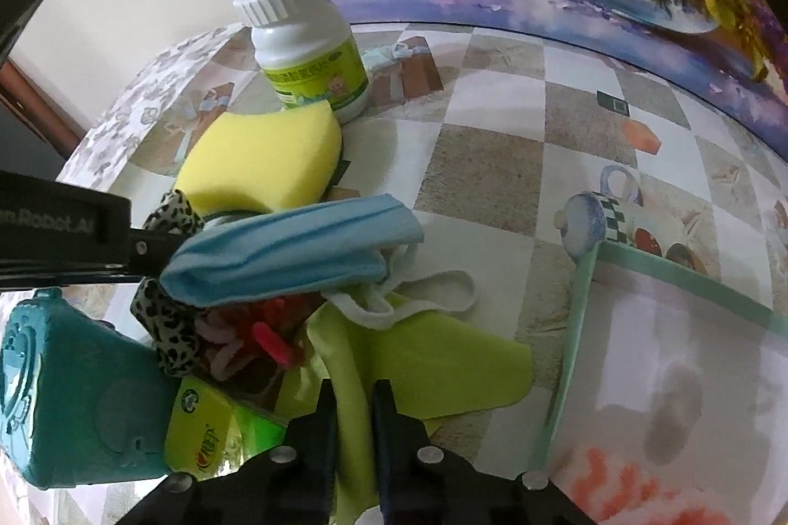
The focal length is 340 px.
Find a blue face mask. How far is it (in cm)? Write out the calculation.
Location: (318, 247)
Edges: (284, 212), (297, 293)
Apparent size = sqrt((297 - 284)**2 + (293 - 212)**2) = 82 px
Physical size ~ 2.9 cm
Depth = focal length * physical size / apparent size = 340 * 2.9 / 82 = 12.0 cm
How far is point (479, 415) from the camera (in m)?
0.12
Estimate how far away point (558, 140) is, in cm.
15.6
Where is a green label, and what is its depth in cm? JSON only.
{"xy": [334, 77], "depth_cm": 16.7}
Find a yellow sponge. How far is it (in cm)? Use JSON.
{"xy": [251, 162], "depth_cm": 17.1}
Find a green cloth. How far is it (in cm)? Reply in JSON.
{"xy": [444, 367], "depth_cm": 12.7}
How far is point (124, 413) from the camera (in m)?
0.13
